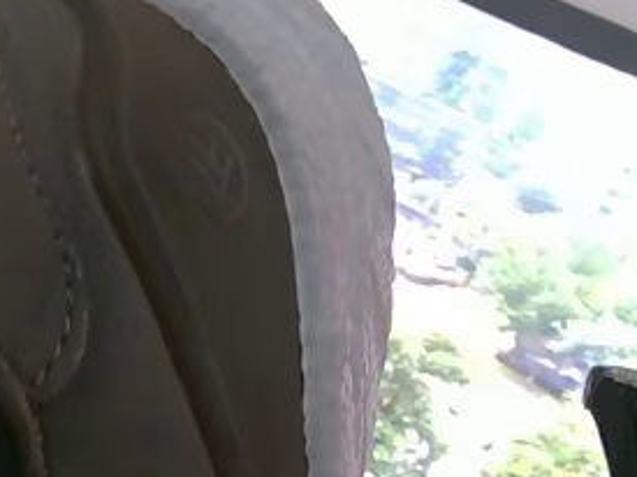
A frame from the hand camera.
Looking through the camera, the spot at x=56, y=290 is about 9 cm away.
The estimated depth of the spot at x=181, y=355 from the camera is 10 cm.
The distance from the spot at x=56, y=204 to the spot at x=181, y=355 is 2 cm.
From the look of it, the spot at x=45, y=54 is 11 cm from the camera.
The actual distance between the spot at x=230, y=360 and the spot at x=304, y=283 is close to 2 cm.
The spot at x=304, y=283 has a depth from the camera of 13 cm.
From the look of it, the spot at x=230, y=360 is 11 cm from the camera.
